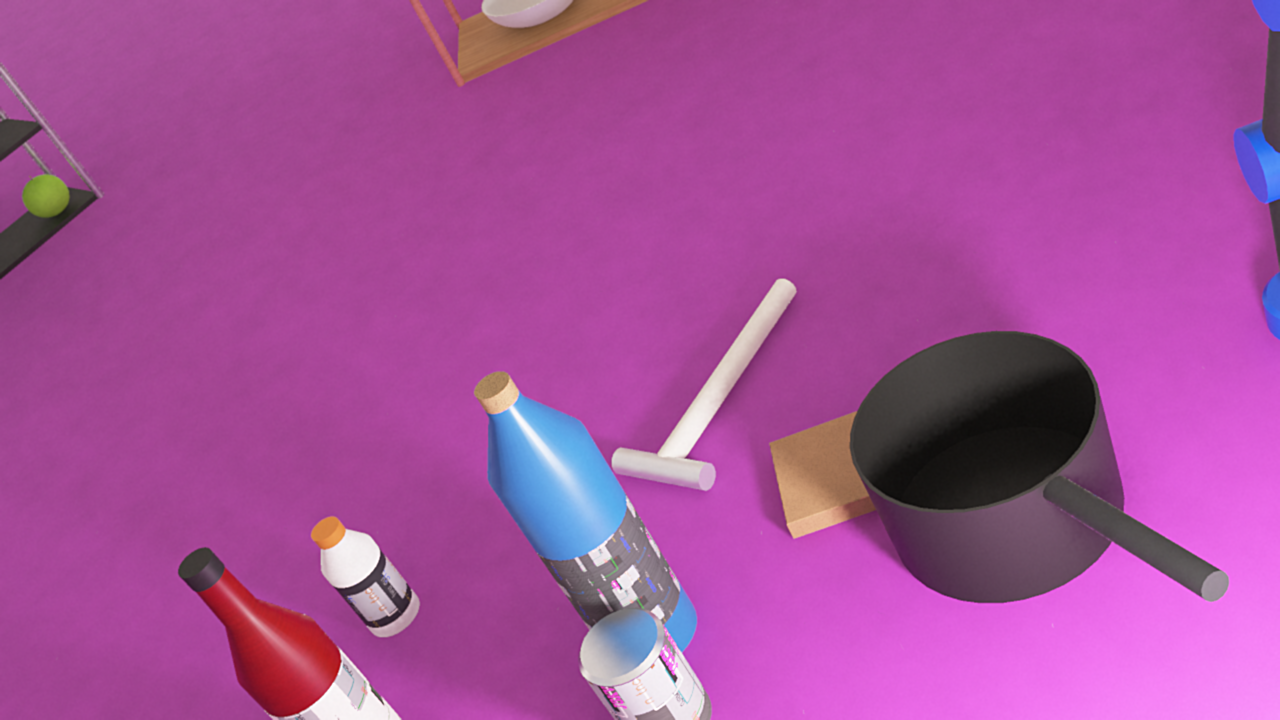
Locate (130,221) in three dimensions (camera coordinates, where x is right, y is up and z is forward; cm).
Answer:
(-90.3, 24.5, 245.2)

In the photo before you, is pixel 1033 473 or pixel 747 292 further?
pixel 747 292

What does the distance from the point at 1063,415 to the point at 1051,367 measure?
0.057 metres

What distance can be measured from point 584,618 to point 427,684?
0.213m

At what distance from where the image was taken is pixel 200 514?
5.466 ft

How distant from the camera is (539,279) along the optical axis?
68.80 inches

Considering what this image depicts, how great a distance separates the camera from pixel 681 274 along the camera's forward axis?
162.7 cm

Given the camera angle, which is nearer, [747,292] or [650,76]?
[747,292]

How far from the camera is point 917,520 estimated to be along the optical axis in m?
1.064

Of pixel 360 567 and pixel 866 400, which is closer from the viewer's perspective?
pixel 866 400

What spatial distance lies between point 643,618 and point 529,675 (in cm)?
20.6

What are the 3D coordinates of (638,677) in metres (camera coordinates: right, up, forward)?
(-0.001, -0.242, 1.057)

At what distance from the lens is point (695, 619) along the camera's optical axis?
47.87 inches

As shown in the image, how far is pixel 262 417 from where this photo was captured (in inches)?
69.84

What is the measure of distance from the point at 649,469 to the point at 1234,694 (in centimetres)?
57.9

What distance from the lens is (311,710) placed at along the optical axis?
1.115 metres

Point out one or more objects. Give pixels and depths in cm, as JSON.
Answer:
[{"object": "hammer", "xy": [706, 405], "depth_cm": 139.6}]

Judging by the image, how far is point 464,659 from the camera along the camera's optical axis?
130.1cm
